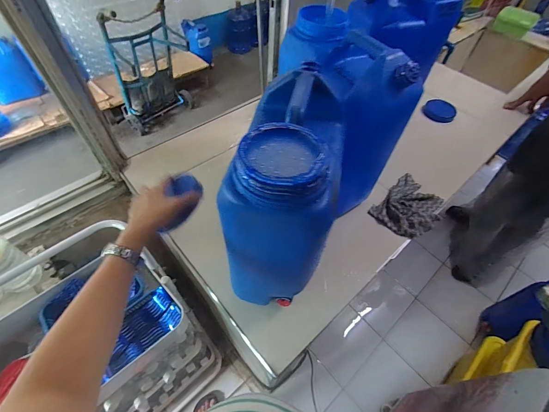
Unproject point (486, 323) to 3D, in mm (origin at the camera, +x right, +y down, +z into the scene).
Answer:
(1172, 649, 1541)

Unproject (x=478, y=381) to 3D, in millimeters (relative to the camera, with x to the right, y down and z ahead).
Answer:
(593, 510, 810)

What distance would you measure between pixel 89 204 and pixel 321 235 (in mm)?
829

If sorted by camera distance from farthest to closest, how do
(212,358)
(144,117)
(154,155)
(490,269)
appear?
(144,117) → (490,269) → (212,358) → (154,155)

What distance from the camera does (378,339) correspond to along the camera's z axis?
1439mm

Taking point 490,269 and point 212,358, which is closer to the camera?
point 212,358

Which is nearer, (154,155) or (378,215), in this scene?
(378,215)

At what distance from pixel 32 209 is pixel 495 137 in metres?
1.819

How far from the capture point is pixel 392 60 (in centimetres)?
51.2

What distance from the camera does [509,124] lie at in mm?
1243

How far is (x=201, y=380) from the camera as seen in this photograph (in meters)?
1.178

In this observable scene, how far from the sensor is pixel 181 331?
29.14 inches

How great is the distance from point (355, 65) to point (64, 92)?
666 millimetres

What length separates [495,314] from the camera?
1.488 metres

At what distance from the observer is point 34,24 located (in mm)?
545

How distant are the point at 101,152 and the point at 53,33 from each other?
0.316 meters

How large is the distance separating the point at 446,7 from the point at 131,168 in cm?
107.3

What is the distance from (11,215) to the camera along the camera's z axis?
79.7 centimetres

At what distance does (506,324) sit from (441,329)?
0.297 m

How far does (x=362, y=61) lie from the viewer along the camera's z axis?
23.89 inches

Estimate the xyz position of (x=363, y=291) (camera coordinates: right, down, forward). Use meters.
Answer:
(0.796, 0.759, 2.484)

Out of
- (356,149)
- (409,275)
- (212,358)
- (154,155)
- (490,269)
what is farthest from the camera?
(409,275)
